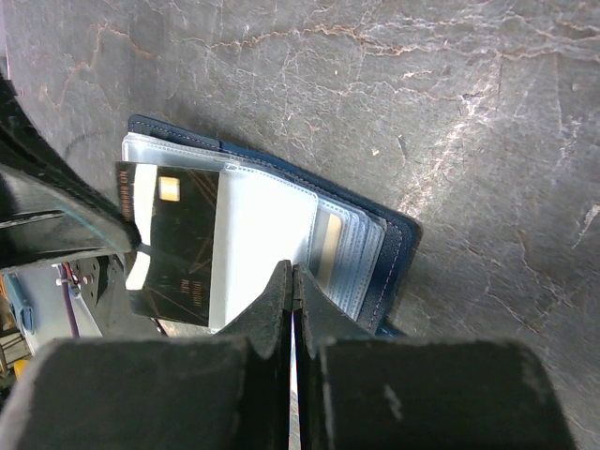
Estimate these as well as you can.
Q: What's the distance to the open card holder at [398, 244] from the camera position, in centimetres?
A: The open card holder at [398, 244] sits about 13.0 centimetres away.
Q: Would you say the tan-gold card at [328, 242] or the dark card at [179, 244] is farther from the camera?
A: The dark card lies farther out.
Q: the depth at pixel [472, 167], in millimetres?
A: I'd estimate 111 millimetres.
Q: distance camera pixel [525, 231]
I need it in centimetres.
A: It's about 10.4 centimetres away.
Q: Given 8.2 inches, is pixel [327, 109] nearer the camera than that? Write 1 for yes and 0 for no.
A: 1
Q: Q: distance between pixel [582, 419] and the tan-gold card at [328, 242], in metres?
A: approx 0.094 metres
